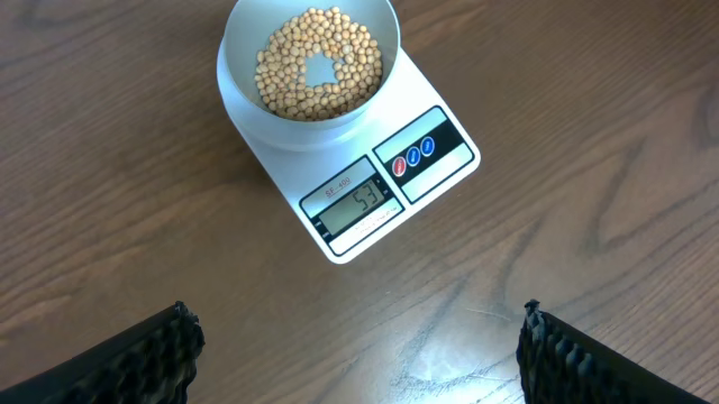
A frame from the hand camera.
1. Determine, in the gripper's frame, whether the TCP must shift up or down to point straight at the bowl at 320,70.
Up
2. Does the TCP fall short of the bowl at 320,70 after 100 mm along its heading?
Yes
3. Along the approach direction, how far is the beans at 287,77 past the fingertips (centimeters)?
22.2 cm
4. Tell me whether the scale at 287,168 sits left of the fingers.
Yes
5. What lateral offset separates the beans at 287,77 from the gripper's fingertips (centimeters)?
5.8 cm left
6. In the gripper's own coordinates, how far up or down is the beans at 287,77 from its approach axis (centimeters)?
3.5 cm up
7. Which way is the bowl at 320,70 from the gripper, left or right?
Left
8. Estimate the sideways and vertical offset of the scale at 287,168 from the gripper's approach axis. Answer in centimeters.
6.0 cm left, then 3.2 cm down
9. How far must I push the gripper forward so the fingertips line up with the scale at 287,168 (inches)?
8.0 in
